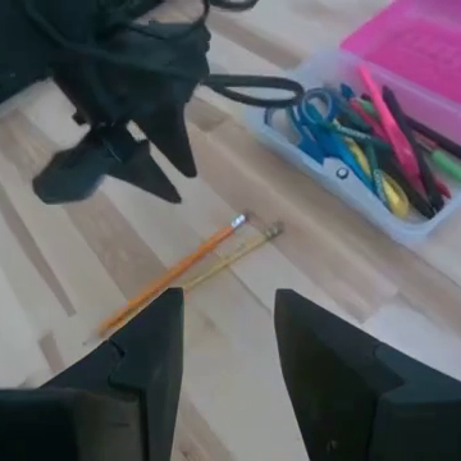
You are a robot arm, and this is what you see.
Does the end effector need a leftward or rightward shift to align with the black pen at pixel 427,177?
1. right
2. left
1
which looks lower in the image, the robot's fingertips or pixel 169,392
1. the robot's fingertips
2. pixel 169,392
2
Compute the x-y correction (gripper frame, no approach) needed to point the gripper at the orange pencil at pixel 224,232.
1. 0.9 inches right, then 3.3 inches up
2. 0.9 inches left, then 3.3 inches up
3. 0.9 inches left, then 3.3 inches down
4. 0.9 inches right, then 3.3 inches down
4
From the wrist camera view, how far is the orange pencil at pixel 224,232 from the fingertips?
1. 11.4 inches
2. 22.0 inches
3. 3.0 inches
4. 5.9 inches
1
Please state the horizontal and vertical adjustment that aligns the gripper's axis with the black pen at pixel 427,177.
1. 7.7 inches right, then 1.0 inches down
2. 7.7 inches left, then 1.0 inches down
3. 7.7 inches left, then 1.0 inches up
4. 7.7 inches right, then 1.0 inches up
1
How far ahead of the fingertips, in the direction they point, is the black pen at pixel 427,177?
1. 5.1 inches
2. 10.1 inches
2
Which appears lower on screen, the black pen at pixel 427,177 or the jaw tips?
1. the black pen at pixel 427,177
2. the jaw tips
2
